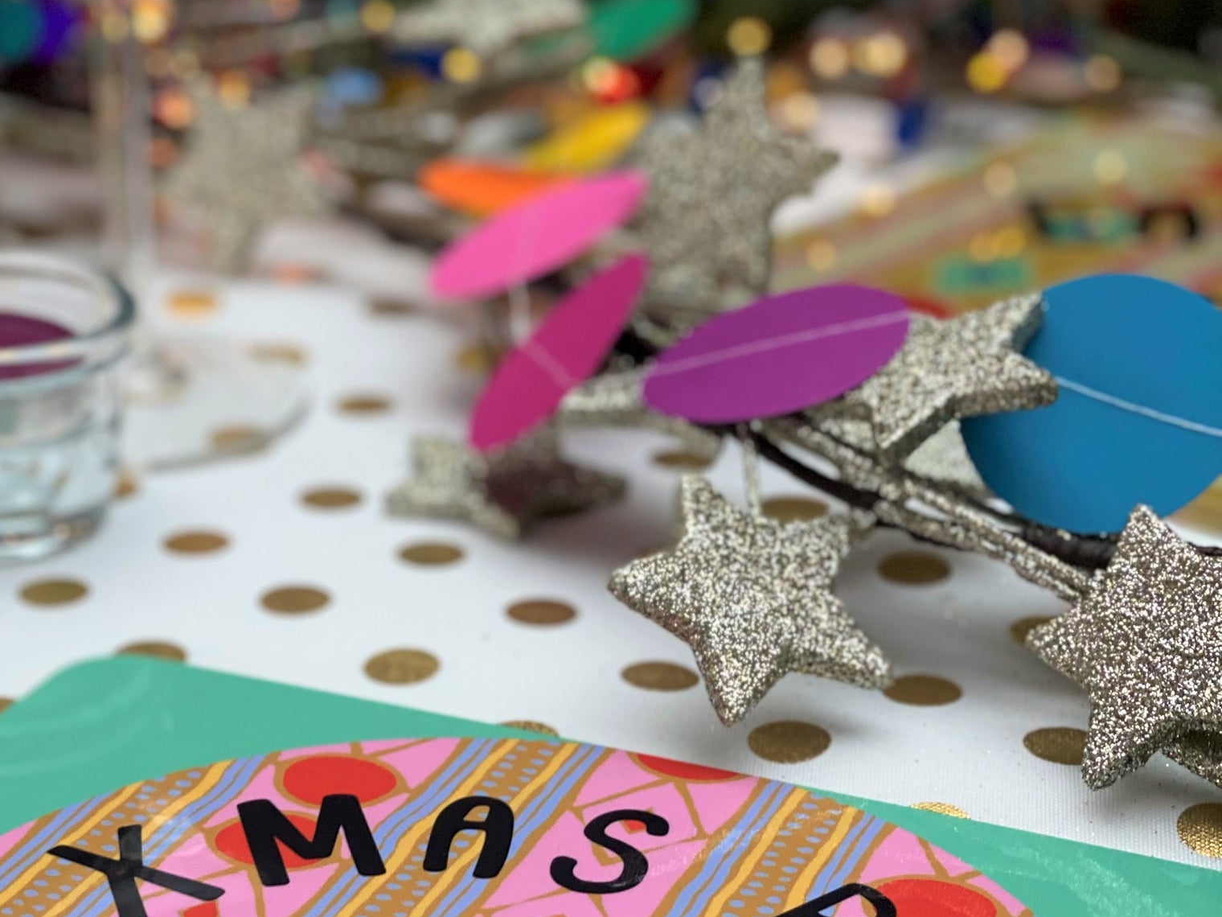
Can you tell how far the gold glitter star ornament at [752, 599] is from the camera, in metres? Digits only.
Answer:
0.554
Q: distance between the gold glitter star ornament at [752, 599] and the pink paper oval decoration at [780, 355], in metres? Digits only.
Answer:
0.061
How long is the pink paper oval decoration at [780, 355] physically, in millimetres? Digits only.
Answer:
52
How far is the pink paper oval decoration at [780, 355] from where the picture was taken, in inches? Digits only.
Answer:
23.3
